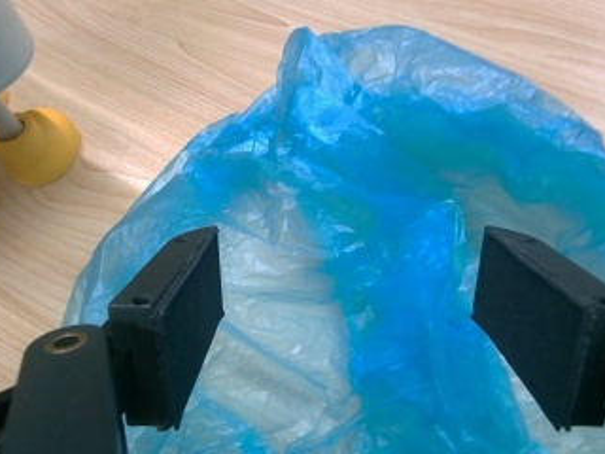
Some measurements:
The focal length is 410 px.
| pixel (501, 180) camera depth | 8.1 inches |
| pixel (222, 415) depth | 6.6 inches |
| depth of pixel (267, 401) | 6.7 inches |
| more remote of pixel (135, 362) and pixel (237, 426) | Pixel (237, 426) |
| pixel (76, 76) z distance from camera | 10.5 inches |
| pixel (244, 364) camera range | 7.0 inches |
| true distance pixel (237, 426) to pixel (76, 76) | 9.3 inches |
